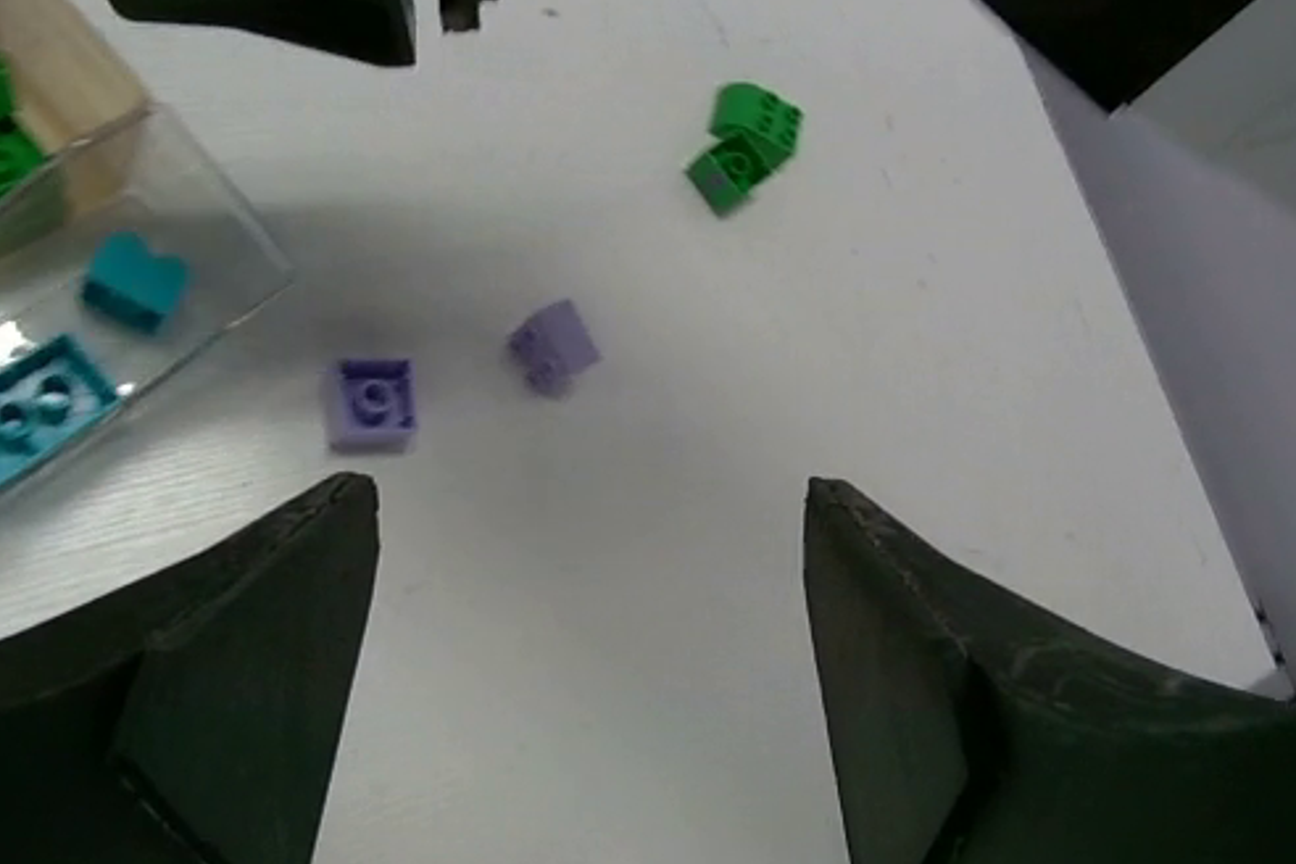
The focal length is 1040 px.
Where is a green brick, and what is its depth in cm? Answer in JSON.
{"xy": [752, 111], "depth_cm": 57.3}
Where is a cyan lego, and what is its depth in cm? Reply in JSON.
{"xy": [19, 414], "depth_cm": 35.7}
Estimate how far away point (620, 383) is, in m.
0.50
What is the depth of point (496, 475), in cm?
45.4
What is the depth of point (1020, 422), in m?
0.63
